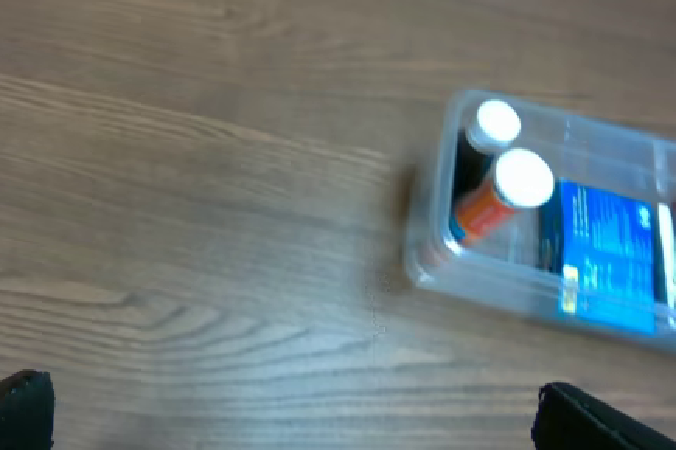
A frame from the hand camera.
The container at (599, 155) sits 38.8 centimeters from the gripper's fingertips.
For alignment with the blue box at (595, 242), the direction of travel is right.
Relative to the camera, the blue box sits at a depth of 40.1 centimeters.
